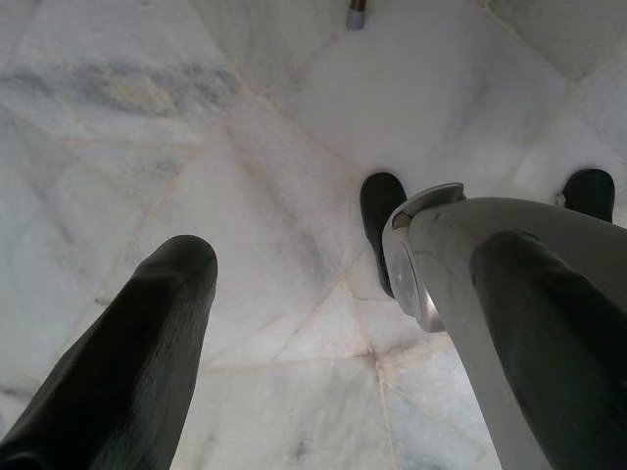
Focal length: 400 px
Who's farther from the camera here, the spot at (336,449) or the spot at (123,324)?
the spot at (336,449)
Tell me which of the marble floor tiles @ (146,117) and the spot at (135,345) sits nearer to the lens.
the spot at (135,345)
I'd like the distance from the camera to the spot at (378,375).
0.625 m
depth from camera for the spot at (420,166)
0.573 m
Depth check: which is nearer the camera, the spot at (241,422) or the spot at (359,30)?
the spot at (359,30)
